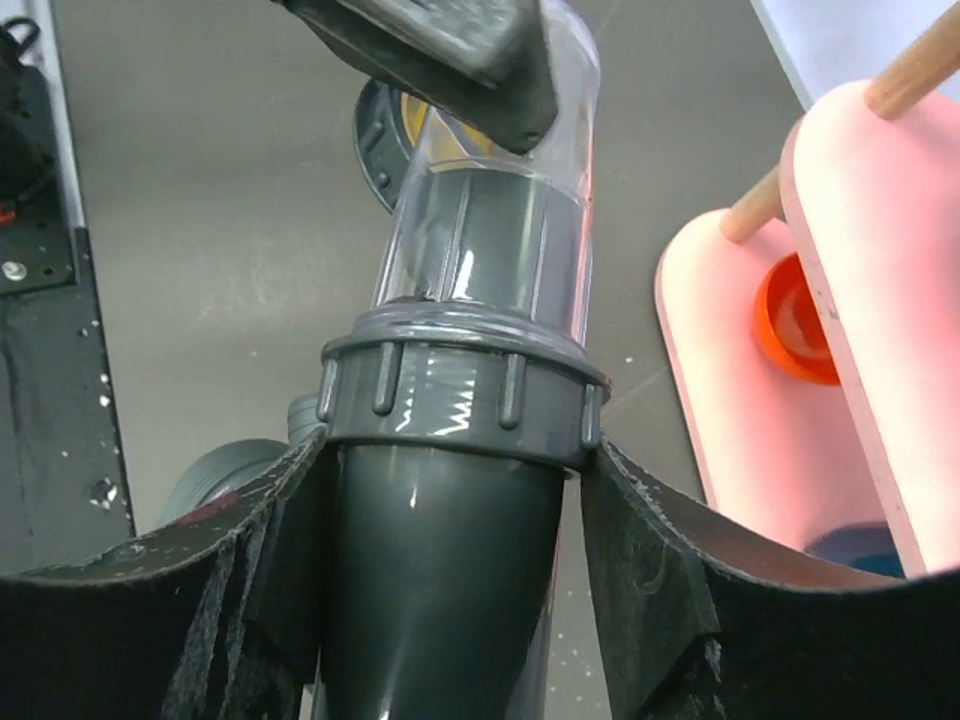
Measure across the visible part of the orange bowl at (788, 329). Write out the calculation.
Real size ≈ 8.7 cm
Edges: (769, 273), (804, 379)
Apparent size = √((804 - 769)² + (379 - 273)²) = 112 px
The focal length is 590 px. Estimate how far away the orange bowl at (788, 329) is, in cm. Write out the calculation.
Depth = focal length · real size / apparent size = 590 · 8.7 / 112 = 45.8 cm
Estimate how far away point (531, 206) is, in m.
0.127
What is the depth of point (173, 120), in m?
0.499
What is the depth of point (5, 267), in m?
0.429
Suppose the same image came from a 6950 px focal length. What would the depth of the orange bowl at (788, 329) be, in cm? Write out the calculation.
Depth = focal length · real size / apparent size = 6950 · 8.7 / 112 = 539.9 cm
